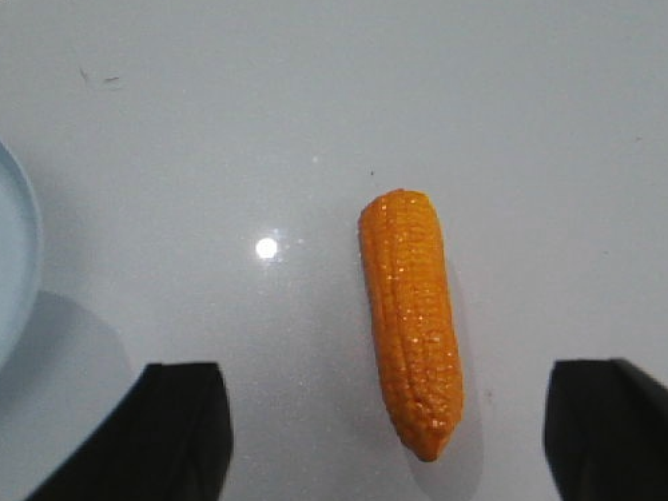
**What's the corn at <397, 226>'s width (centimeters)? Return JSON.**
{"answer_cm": 3.7}

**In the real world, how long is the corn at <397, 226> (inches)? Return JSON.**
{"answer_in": 5.3}

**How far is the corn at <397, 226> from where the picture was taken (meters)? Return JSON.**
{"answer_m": 0.328}

